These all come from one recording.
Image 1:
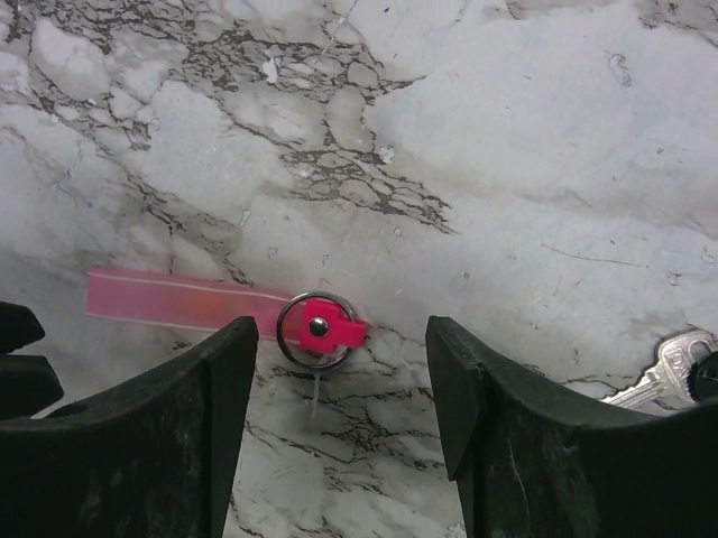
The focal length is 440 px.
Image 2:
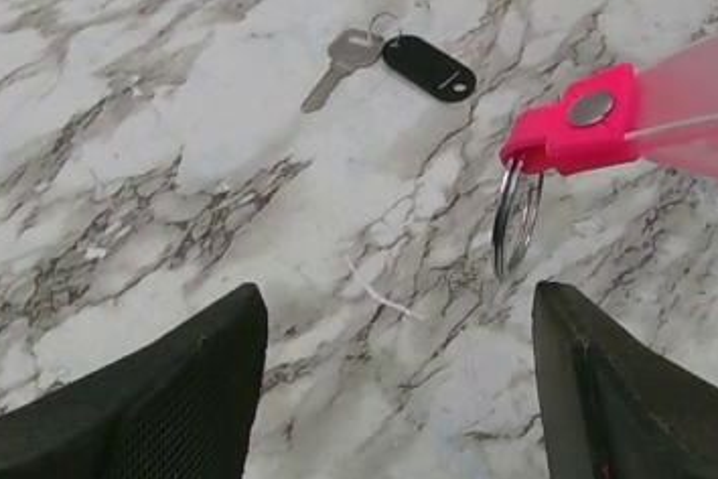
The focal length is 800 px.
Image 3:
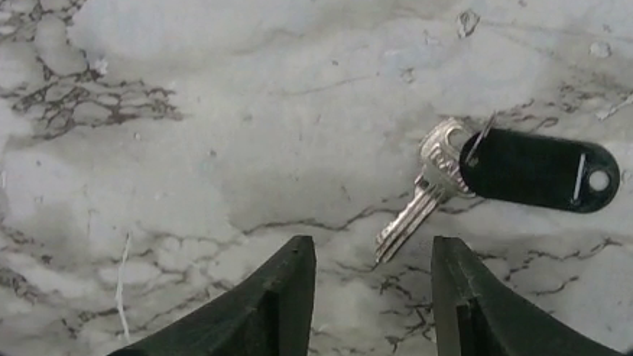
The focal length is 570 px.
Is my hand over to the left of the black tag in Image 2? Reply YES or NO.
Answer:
YES
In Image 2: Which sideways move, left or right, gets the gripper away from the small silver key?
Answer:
right
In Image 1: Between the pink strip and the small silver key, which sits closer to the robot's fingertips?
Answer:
the pink strip
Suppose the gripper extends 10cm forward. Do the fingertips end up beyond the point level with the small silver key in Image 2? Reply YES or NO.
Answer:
NO
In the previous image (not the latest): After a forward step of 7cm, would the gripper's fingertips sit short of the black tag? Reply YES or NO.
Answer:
YES
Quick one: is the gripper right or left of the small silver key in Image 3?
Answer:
left
